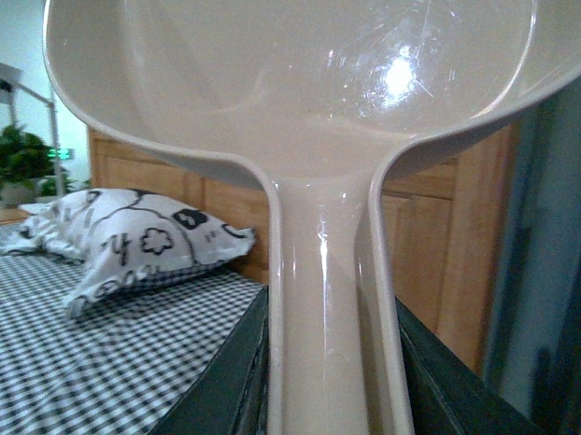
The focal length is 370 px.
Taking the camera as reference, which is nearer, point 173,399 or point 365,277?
point 365,277

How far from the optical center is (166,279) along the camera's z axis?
0.776m

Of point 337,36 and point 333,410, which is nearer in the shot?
point 333,410

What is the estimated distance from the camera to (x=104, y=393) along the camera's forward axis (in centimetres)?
49.1

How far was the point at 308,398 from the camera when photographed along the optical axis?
0.268 ft

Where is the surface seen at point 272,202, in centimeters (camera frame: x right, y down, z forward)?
(-0.5, -0.4, 9.5)

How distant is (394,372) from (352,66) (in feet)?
0.463

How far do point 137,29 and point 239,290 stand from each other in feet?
2.399

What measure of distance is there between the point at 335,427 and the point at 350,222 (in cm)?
5.1

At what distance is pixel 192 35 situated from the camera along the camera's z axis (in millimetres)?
191

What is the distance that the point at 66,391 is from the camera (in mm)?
491

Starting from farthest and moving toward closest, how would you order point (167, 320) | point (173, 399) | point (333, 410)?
point (167, 320)
point (173, 399)
point (333, 410)

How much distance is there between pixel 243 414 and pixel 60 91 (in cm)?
13.2

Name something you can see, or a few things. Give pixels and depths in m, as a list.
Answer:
- beige plastic dustpan (302, 85): 0.176 m

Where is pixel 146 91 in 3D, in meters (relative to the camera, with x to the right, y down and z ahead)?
(-0.073, -0.063, 0.187)

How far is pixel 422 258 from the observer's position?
0.681m

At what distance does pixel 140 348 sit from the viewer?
60.0cm

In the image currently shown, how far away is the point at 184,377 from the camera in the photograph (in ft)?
1.735
